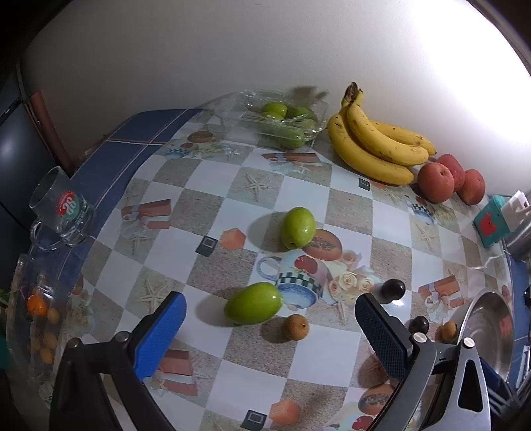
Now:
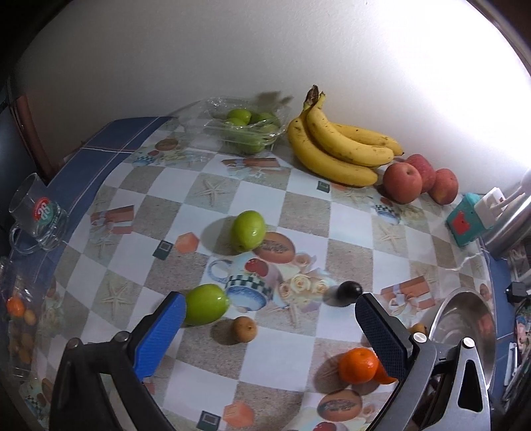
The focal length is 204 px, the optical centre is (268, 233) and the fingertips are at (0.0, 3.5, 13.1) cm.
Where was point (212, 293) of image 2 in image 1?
[266, 292]
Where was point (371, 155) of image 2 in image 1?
[409, 155]
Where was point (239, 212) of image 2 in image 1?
[287, 208]
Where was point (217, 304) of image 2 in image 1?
[271, 303]
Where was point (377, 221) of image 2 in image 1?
[414, 220]
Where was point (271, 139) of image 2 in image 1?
[313, 134]
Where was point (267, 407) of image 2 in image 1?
[313, 403]
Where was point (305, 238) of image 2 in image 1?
[351, 235]
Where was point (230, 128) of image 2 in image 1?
[271, 122]
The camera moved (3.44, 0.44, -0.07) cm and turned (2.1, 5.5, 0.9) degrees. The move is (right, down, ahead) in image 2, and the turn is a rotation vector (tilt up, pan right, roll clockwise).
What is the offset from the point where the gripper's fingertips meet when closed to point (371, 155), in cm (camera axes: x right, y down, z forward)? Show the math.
In image 1: (409, 155)
Lens distortion: too large to triangulate
Depth ≈ 27.6 cm
Right of the camera ≈ 16.2 cm
Down from the camera ≈ -12.3 cm
From the fingertips = (right, down, depth) − fingertips = (16.2, -12.3, 27.6) − (0.0, 3.5, 13.1) = (16.2, -15.8, 14.5) cm
Is that point where the fingertips would close? no
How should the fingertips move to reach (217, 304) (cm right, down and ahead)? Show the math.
In image 1: (271, 303)
Lens distortion: too large to triangulate
Depth ≈ 17.4 cm
Right of the camera ≈ -4.7 cm
Down from the camera ≈ 6.5 cm
From the fingertips = (right, down, depth) − fingertips = (-4.7, 6.5, 17.4) − (0.0, 3.5, 13.1) = (-4.7, 3.0, 4.3) cm
Is that point where the fingertips would close? no
